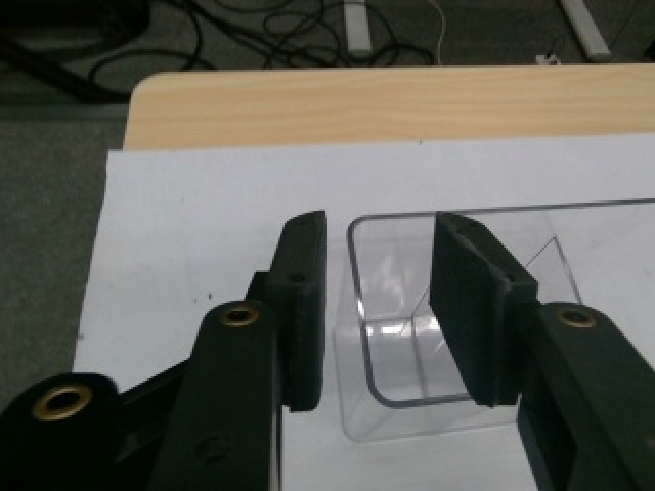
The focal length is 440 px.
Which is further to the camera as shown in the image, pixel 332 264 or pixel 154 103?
pixel 154 103

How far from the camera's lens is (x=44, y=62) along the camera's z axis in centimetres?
105.8

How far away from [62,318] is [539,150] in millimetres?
918

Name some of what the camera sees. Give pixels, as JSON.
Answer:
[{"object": "glossy clear plastic organizer", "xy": [621, 287]}]

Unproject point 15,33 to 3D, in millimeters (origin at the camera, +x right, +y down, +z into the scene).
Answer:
(-847, -577, 1236)

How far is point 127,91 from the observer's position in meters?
1.15

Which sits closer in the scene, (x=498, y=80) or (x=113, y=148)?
(x=498, y=80)

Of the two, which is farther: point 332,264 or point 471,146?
point 471,146

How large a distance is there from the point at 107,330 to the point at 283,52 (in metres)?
1.16

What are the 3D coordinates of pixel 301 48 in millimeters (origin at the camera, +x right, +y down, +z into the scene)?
(-70, -553, 1241)

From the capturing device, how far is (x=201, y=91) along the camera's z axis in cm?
32.8

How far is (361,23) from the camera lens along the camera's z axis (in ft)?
3.93

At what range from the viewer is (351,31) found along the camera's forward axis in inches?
46.34

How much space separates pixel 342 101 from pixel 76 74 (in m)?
1.04

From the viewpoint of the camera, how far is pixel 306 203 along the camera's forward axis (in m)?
0.27

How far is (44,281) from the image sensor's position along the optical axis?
0.93 meters

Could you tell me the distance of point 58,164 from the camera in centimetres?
106.4

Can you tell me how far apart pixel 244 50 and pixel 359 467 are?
4.099ft
